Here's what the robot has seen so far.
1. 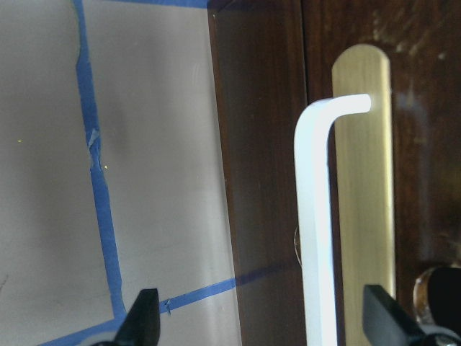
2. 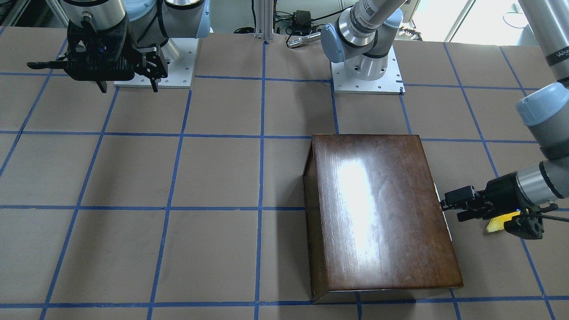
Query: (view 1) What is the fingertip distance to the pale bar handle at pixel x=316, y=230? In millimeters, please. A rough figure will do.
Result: ~48 mm
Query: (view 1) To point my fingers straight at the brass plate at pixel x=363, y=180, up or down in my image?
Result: Up
